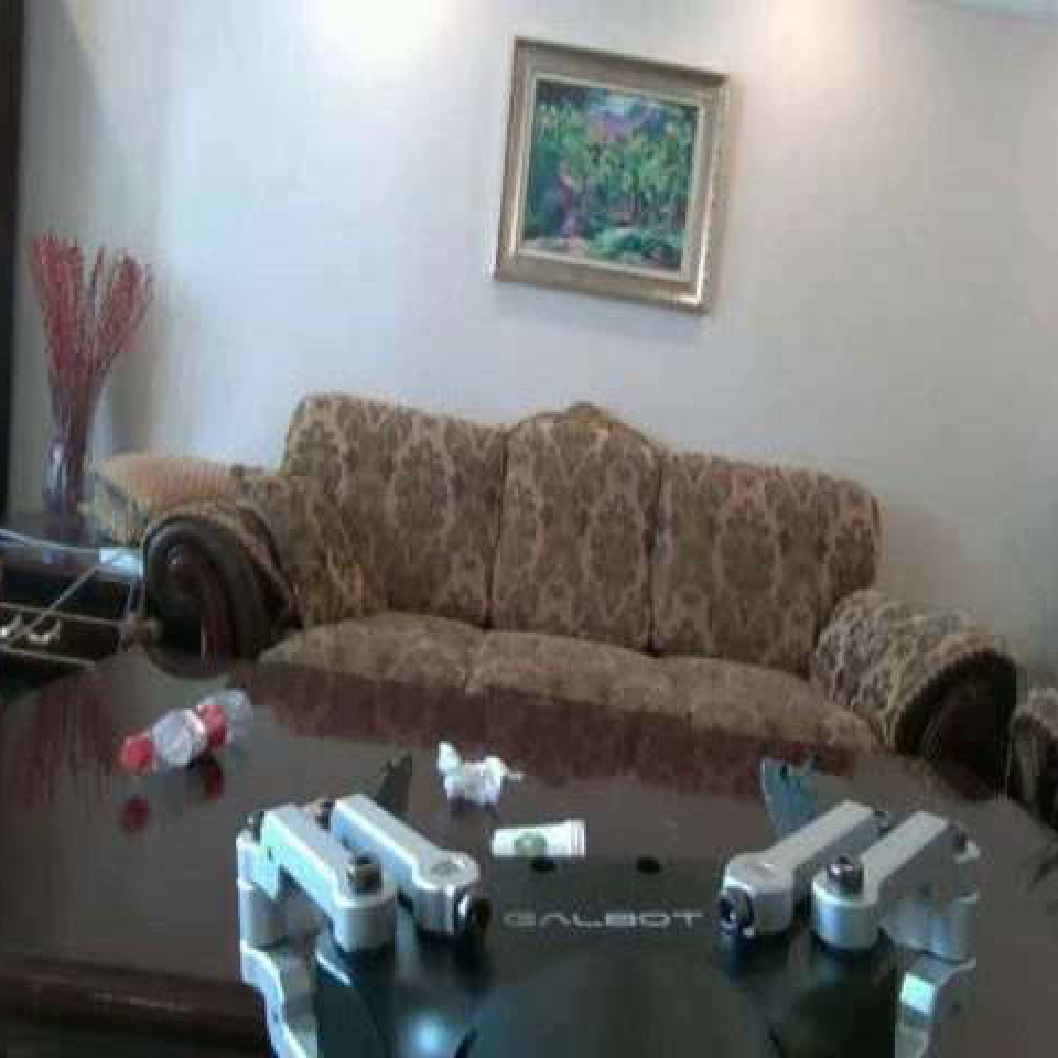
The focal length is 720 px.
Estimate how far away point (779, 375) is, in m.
2.831
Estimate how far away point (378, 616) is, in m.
2.266
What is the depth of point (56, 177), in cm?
277.5
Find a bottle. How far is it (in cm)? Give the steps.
Location: (179, 737)
Edge pixels: (122, 767), (249, 701)
Size in pixels = √((249 - 122)² + (767 - 701)²) = 143 px
True size ≈ 18.9 cm
Distance from the camera = focal length × true size / size in pixels = 720 × 18.9 / 143 = 95.2 cm
